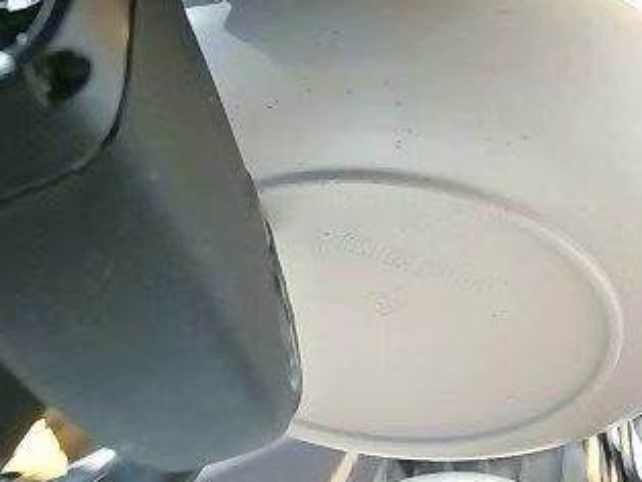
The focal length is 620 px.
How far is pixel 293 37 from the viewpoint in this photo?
95 mm

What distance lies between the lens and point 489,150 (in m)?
0.10

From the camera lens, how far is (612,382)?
0.477ft

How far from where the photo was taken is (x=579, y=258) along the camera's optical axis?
11.8cm

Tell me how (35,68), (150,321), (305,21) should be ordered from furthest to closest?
(305,21)
(150,321)
(35,68)

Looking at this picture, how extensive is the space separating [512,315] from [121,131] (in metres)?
0.10

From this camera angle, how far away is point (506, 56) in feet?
0.33

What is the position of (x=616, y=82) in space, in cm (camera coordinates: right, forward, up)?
(5.0, 10.6, 2.7)

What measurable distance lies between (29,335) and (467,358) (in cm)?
10.4

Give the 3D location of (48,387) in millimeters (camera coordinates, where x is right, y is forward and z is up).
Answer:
(-32, 72, -17)

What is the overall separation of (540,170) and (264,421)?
0.06 m

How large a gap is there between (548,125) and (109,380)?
7.8cm

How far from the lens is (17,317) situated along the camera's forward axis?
6.3 cm

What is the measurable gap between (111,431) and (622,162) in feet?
0.30

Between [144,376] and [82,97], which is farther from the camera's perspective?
[144,376]

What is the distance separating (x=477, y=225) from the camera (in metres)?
0.11

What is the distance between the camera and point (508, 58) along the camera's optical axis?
0.331 feet

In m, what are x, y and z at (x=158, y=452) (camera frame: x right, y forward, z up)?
(-0.023, 0.088, -0.029)

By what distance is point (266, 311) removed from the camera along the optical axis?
83 millimetres

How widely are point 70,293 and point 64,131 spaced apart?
2.0cm

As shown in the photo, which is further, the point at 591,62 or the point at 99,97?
the point at 591,62

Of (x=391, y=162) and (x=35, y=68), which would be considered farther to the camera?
(x=391, y=162)

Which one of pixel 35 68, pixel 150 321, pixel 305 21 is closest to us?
pixel 35 68
